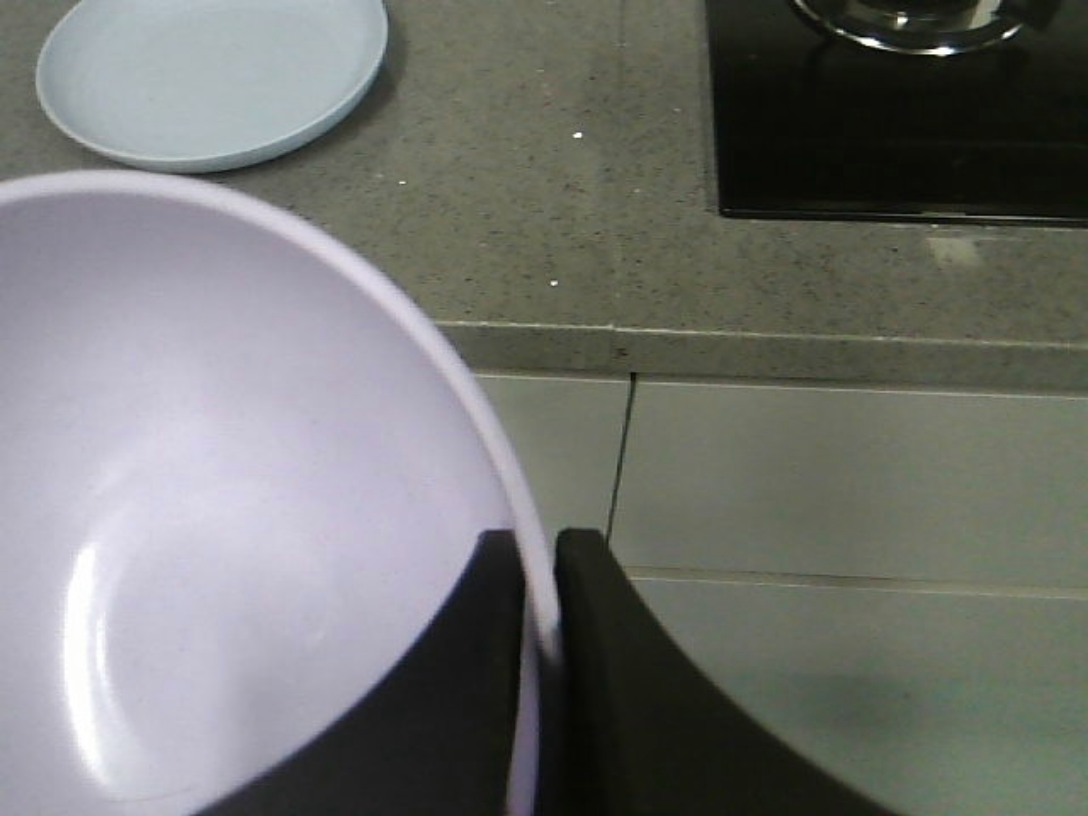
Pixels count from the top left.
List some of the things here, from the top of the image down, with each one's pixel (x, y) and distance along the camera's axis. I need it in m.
1. black cooktop: [811, 121], 0.567 m
2. gray kitchen cabinet: [565, 434], 0.546 m
3. gray kitchen cabinet: [915, 485], 0.550 m

